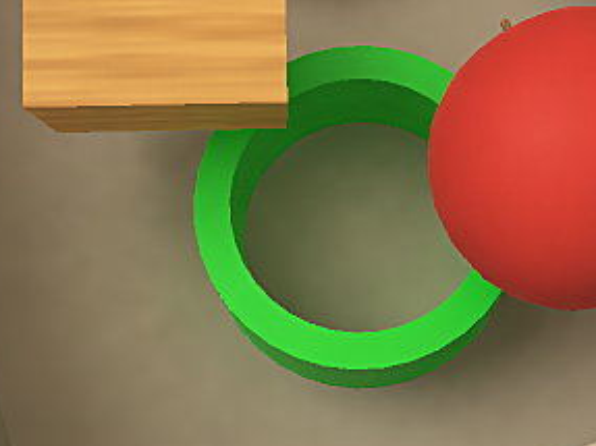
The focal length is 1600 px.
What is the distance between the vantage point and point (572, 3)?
0.528 m

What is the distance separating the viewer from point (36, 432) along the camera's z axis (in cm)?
50.7

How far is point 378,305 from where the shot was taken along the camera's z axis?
510 millimetres

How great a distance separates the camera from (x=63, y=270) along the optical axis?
0.517 metres

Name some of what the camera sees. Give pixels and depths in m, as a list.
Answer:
- block (154, 36): 0.411 m

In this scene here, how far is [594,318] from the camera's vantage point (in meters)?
0.505
